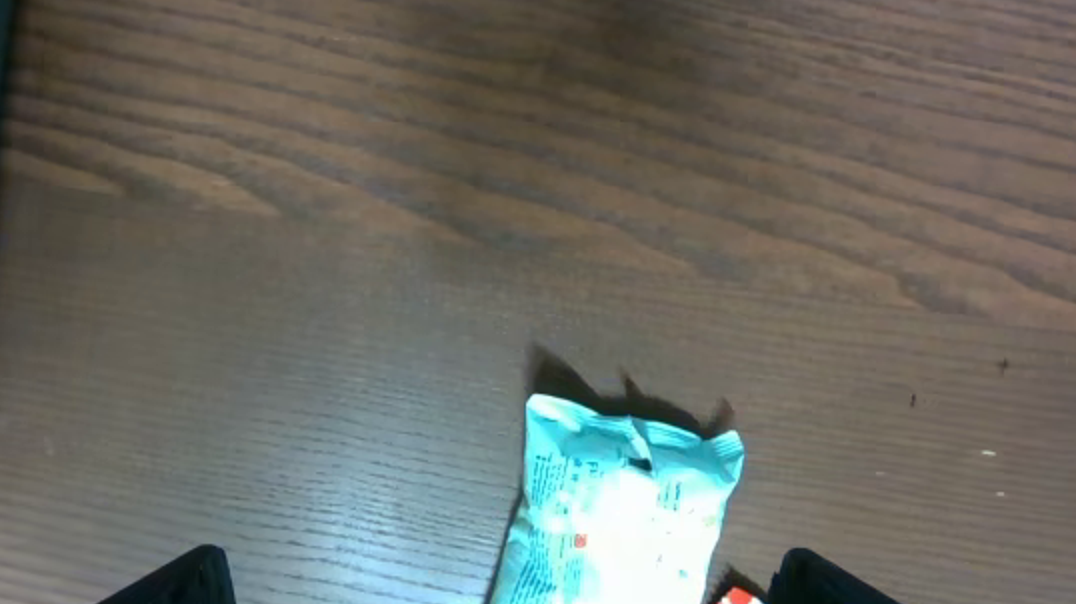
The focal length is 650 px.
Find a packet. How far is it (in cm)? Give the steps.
Position in the image: (627, 481)
Edge pixels: (505, 551), (700, 596)
Span in the image = sqrt((700 - 505)^2 + (596 - 551)^2) = 200 px
Real span ≈ 7.4 cm
Distance from the camera = focal length * real span / span in the image = 650 * 7.4 / 200 = 24.1 cm
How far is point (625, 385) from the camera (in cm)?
25.5
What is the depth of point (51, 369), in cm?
25.1
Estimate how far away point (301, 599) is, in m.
0.26
